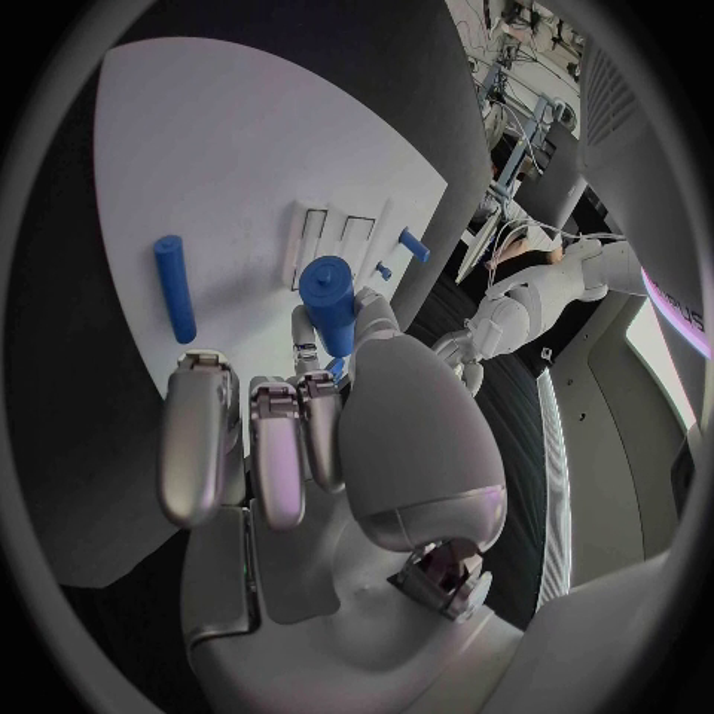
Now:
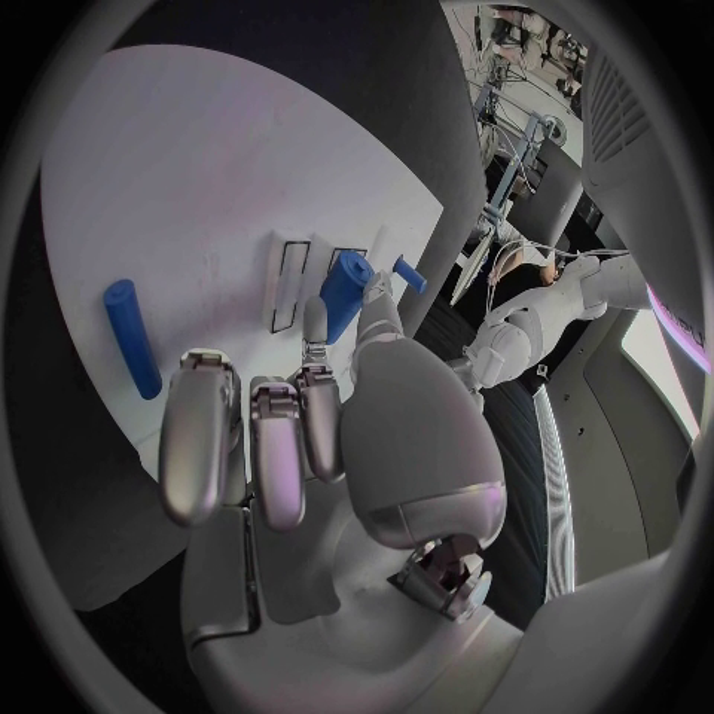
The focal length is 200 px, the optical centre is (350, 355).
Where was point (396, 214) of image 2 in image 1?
[402, 189]
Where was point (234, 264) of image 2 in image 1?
[262, 227]
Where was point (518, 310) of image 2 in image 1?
[518, 285]
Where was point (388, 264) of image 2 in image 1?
[394, 234]
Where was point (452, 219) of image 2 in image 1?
[456, 195]
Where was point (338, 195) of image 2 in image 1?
[351, 171]
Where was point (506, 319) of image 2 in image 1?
[506, 293]
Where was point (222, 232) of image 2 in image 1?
[254, 199]
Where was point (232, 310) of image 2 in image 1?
[259, 268]
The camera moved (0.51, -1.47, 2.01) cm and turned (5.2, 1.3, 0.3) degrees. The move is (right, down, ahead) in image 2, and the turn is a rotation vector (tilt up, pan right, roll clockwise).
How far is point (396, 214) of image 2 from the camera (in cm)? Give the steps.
Same point in image 1: (402, 189)
Lens distortion: too large to triangulate
Depth by eye: about 18.6 cm
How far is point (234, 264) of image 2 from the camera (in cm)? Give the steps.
Same point in image 1: (262, 227)
Lens distortion: too large to triangulate
Depth by eye: about 9.5 cm
